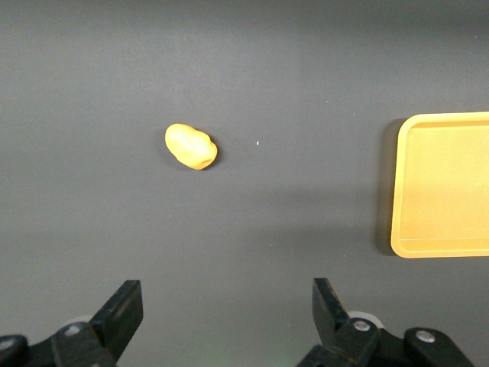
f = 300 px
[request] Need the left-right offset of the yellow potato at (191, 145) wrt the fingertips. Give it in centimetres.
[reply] It's 8.3 centimetres to the left.
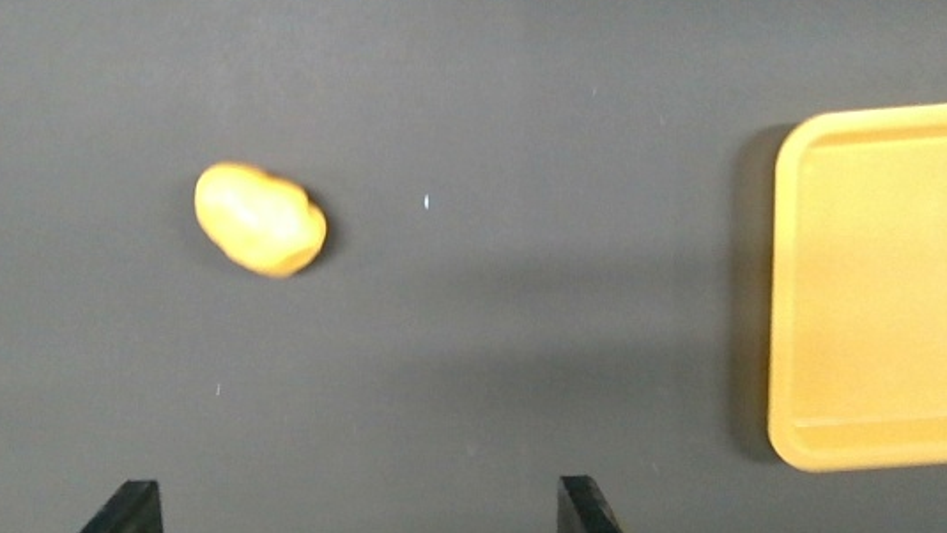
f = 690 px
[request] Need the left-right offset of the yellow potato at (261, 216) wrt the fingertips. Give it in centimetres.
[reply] It's 8.6 centimetres to the left.
